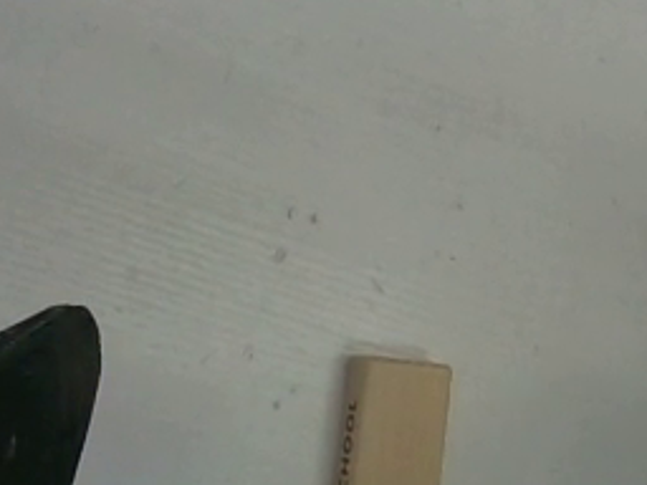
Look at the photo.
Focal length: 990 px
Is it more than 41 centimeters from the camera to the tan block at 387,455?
No.

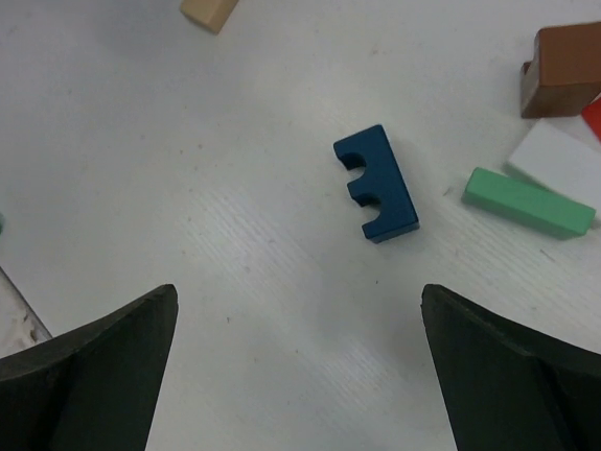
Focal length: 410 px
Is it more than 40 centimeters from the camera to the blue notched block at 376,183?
No.

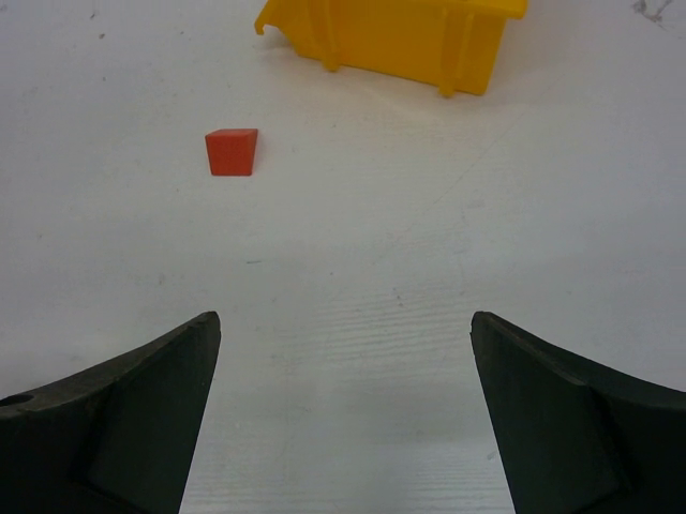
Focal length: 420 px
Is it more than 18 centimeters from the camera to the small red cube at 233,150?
Yes.

